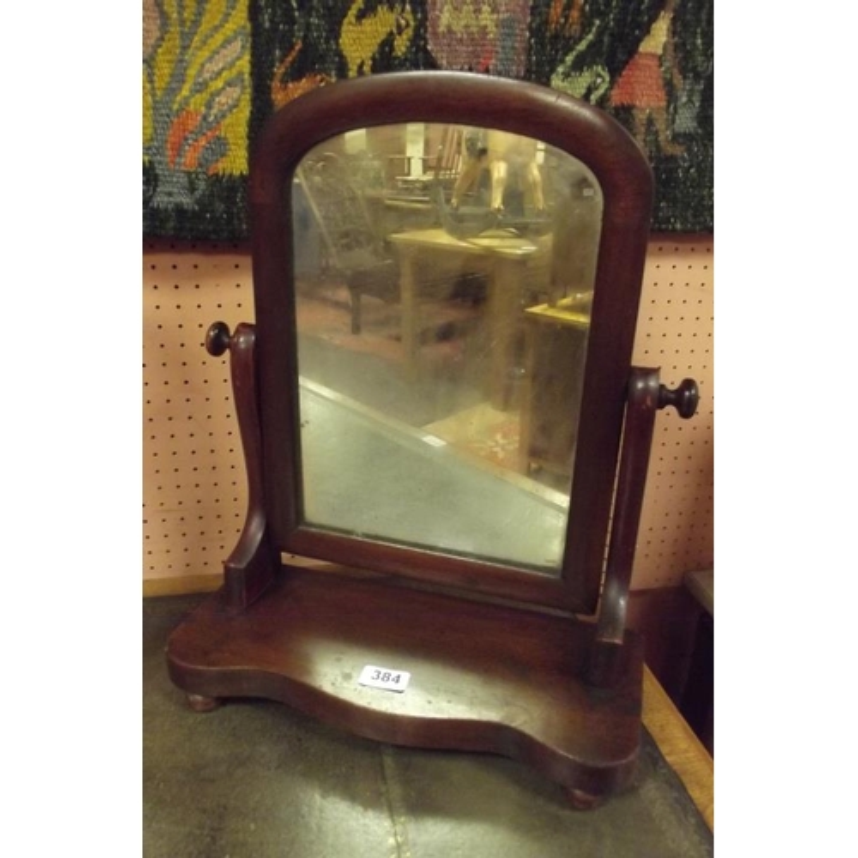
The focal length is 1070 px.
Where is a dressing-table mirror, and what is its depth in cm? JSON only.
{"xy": [440, 428], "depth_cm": 95.3}
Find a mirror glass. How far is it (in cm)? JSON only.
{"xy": [443, 337], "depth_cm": 92.2}
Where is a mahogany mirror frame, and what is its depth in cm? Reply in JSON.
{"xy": [601, 349], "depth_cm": 85.5}
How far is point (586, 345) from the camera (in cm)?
87.0
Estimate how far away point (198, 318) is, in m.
1.060
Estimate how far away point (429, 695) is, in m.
0.900
